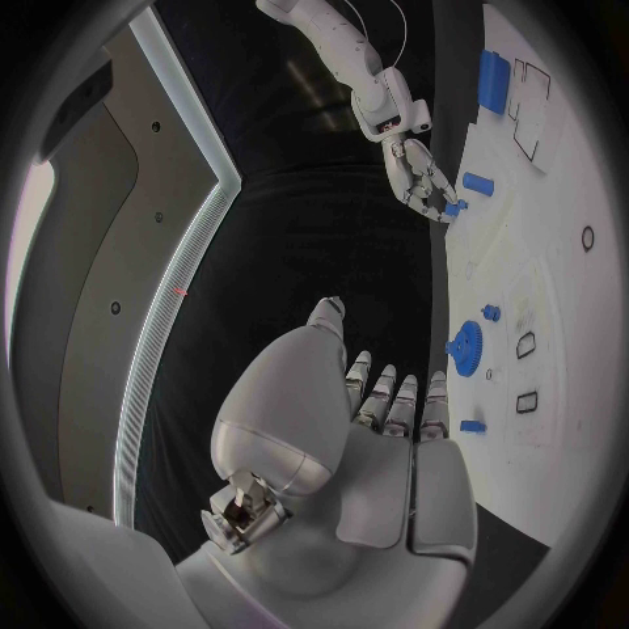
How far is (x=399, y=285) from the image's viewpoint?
701 mm

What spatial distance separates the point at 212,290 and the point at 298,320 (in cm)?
71.2

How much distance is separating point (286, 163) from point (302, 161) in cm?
15.4

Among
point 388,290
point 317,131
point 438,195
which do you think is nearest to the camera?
point 438,195

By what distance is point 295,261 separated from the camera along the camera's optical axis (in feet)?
3.043

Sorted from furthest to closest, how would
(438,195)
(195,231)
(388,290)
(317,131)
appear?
(195,231) > (317,131) > (388,290) > (438,195)

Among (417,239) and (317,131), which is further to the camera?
(317,131)

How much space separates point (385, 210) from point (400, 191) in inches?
26.46

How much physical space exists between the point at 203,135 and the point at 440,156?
68.86 inches

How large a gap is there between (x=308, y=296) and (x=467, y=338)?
0.692m

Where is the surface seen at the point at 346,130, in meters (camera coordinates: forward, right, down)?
(0.860, 0.178, -0.896)

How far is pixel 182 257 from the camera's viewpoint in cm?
120.7

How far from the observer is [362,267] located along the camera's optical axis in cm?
78.6

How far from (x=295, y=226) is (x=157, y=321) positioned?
1208 millimetres

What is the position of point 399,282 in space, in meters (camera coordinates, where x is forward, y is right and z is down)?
(0.704, 0.343, -0.111)

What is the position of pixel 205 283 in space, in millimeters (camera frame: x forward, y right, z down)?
(1164, -821, -187)

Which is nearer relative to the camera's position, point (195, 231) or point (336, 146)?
point (336, 146)

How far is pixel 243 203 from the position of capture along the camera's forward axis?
140.5cm

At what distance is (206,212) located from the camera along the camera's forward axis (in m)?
1.320

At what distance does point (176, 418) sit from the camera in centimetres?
83.9

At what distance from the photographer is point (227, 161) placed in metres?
1.333

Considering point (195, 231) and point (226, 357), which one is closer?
point (226, 357)

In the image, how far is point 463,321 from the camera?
21.3 centimetres
